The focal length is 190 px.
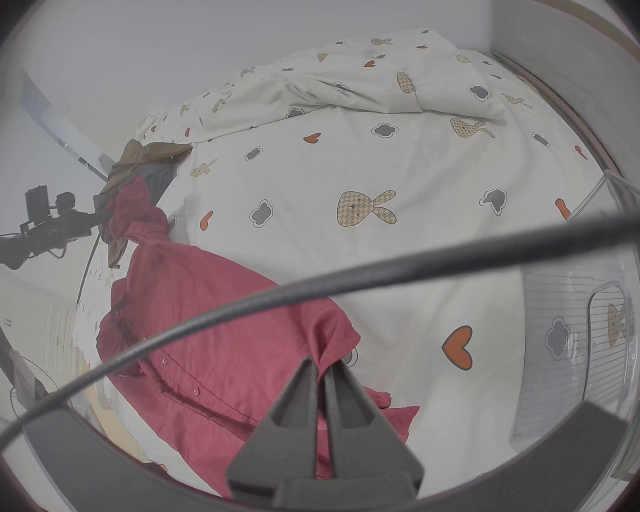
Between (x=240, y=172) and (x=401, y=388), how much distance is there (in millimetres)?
451

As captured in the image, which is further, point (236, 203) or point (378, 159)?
point (236, 203)

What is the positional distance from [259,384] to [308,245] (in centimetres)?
17.4

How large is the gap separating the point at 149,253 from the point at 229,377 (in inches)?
11.01

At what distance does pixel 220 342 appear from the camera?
20.2 cm

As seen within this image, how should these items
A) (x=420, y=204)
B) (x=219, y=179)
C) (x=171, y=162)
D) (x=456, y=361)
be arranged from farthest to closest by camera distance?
(x=171, y=162) → (x=219, y=179) → (x=420, y=204) → (x=456, y=361)

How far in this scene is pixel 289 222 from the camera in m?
0.27

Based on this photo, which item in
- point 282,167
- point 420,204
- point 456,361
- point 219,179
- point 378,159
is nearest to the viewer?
point 456,361

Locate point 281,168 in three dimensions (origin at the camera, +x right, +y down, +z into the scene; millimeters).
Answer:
(-71, -161, 328)

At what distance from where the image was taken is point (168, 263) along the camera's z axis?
0.27 metres

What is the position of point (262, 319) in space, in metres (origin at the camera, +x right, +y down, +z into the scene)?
(-0.060, 0.065, 0.187)

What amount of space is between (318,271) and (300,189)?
141mm

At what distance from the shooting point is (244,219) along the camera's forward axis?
304 millimetres

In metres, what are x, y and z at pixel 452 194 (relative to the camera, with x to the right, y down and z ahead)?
(0.173, -0.080, 0.210)

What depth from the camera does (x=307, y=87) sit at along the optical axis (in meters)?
0.35

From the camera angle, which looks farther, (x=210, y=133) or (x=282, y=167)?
(x=210, y=133)

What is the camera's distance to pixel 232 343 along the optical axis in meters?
0.20

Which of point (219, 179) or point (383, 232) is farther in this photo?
point (219, 179)

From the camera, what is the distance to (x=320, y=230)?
0.25 meters

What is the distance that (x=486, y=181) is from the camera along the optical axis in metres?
0.20

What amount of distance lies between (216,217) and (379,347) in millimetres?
344

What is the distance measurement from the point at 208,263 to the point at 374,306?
22.0 cm

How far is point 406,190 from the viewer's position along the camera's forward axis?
9.21 inches
